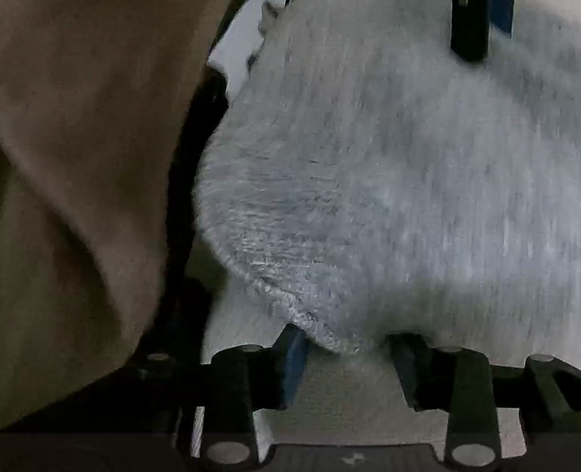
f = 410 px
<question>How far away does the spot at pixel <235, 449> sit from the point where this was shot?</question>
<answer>About 57 mm.</answer>
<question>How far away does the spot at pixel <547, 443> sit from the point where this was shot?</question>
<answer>About 48 mm.</answer>
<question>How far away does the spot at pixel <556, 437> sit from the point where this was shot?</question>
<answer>About 49 mm.</answer>
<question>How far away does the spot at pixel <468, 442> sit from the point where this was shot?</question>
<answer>About 53 mm.</answer>
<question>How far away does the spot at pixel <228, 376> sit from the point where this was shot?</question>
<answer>About 79 mm.</answer>
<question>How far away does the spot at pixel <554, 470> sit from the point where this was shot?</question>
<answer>About 42 mm.</answer>
